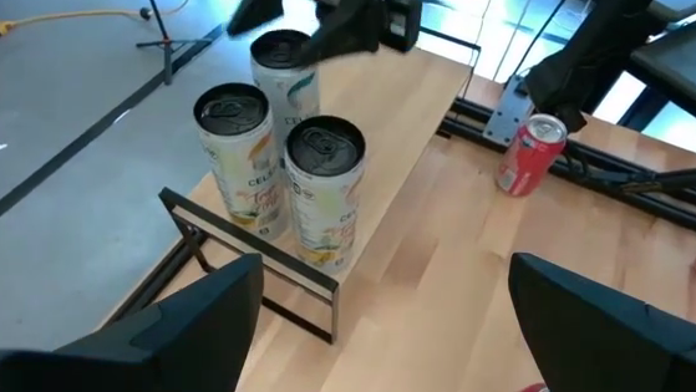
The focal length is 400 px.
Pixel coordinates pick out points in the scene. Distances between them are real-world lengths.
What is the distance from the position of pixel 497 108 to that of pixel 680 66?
352 mm

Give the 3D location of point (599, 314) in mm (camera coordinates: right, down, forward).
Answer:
(45, 21, 72)

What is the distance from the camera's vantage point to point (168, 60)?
6.756 feet

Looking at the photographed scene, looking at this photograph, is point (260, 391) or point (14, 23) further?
point (14, 23)

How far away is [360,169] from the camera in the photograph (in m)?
0.27

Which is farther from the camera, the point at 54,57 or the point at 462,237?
the point at 54,57

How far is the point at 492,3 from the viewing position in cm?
252.1

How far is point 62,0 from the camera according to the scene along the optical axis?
2386mm

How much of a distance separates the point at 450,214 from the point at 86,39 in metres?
2.41

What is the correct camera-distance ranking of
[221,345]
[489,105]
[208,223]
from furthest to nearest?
1. [489,105]
2. [208,223]
3. [221,345]

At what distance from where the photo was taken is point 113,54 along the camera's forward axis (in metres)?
2.12

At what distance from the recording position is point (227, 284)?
0.09 meters

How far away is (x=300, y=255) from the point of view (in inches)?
14.43

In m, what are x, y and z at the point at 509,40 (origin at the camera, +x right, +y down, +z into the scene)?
(0.913, -0.878, 2.278)

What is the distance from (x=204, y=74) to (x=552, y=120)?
1.88 m

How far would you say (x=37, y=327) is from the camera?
1.31 m

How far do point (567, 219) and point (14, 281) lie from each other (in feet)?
5.66

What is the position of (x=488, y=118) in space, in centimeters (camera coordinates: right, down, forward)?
(24.6, -13.5, 70.8)

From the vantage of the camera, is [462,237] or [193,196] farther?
[462,237]

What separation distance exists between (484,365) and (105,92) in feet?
6.96

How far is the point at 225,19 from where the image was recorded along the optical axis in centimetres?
232.9

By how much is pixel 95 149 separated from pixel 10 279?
613 mm

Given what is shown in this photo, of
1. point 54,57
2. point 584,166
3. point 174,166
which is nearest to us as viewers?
point 584,166
